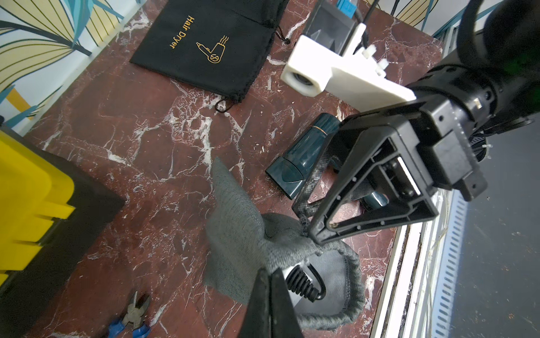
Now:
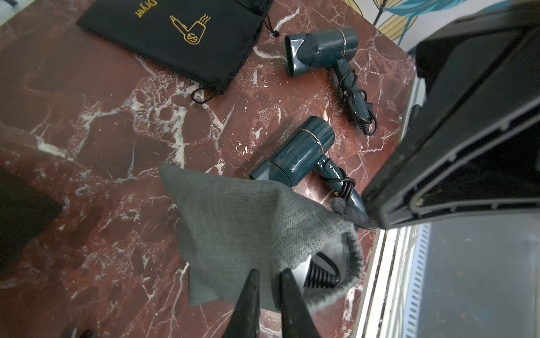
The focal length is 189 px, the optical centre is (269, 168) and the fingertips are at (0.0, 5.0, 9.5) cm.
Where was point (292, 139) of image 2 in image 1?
[303, 137]
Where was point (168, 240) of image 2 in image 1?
[201, 228]
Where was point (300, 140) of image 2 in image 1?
[310, 136]
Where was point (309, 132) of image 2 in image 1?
[319, 128]
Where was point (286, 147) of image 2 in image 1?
[297, 144]
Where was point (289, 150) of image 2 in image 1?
[300, 146]
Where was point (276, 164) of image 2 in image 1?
[289, 159]
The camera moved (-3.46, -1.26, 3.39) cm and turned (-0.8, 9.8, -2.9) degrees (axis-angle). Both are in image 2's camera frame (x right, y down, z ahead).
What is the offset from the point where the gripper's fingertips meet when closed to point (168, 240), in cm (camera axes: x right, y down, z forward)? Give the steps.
Match in image 1: (201, 228)
Lens distortion: small
Without the rotation = (201, 228) rotated by (0.8, -9.8, 2.9) degrees = (159, 225)
Disparity in y = 225 − 240 = -15 px
Pixels from centre = 225 − 168 = 57 px
Depth = (focal length × move down − pixels from centre × move ahead) ÷ disparity = (189 × (-1.26) − 57 × 3.39) ÷ (-15) = (-238.14 − 193.23) ÷ (-15) = -431.37 ÷ (-15) = 28.8 cm
Right of the camera ≈ -15.4 cm
Down from the camera ≈ 10.3 cm
Offset = (right, down, depth) − fingertips = (-15.4, 10.3, 28.8) − (0.0, 5.0, 9.5) = (-15.4, 5.3, 19.3) cm
Would the fingertips close on that exact spot? no
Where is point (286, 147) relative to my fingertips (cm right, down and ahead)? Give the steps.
Match in image 1: (297, 144)
Lens distortion: small
Without the rotation = (297, 144) rotated by (0.8, -9.8, 2.9) degrees = (266, 142)
Disparity in x = 266 − 286 = -20 px
Pixels from centre = 266 − 269 = -3 px
Depth = (focal length × move right − pixels from centre × move ahead) ÷ disparity = (189 × (-3.46) − (-3) × 3.39) ÷ (-20) = (-653.94 − (-10.17)) ÷ (-20) = -643.77 ÷ (-20) = 32.2 cm
Right of the camera ≈ 2.8 cm
Down from the camera ≈ -3.3 cm
Offset = (right, down, depth) − fingertips = (2.8, -3.3, 32.2) − (0.0, 5.0, 9.5) = (2.8, -8.3, 22.7) cm
Would the fingertips close on that exact spot? no
